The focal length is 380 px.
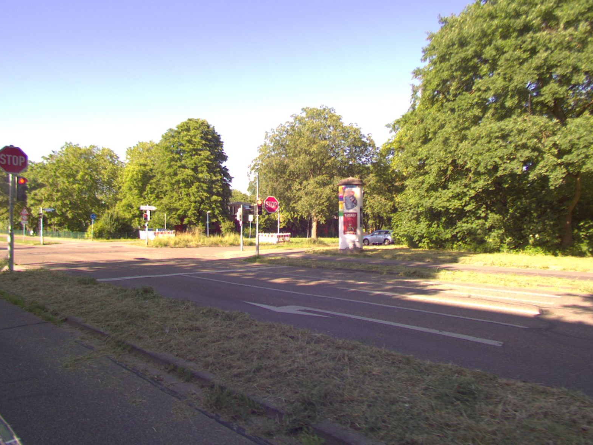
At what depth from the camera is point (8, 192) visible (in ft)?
168

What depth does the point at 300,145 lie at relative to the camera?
27878 mm

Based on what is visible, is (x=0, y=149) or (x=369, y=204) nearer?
(x=0, y=149)

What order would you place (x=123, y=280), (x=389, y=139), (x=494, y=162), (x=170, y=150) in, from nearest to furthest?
(x=123, y=280), (x=494, y=162), (x=389, y=139), (x=170, y=150)

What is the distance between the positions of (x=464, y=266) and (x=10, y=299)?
14.9 meters

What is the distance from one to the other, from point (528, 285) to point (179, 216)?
52.2 m

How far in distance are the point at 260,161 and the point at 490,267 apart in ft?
62.3

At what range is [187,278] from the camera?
11369 millimetres

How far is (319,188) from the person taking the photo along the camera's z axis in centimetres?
2630

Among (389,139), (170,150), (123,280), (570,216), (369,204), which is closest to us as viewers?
(123,280)

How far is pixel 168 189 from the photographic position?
5398cm

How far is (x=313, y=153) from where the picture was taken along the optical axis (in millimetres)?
31445

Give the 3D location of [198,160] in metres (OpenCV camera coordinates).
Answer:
(-14.22, -8.68, 53.69)

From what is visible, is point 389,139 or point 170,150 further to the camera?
point 170,150

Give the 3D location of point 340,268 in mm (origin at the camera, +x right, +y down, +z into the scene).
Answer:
(1809, 1872, 15843)

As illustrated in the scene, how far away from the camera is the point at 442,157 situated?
21001 mm

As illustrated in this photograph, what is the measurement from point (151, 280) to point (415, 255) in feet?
42.4

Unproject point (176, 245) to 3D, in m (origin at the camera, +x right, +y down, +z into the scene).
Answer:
(-10.85, 2.08, 33.82)

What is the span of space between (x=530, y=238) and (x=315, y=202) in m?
12.9

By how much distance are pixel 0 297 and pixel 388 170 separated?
92.8ft

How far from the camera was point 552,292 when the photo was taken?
32.4ft

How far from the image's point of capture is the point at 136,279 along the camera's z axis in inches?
435

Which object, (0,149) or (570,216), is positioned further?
(570,216)
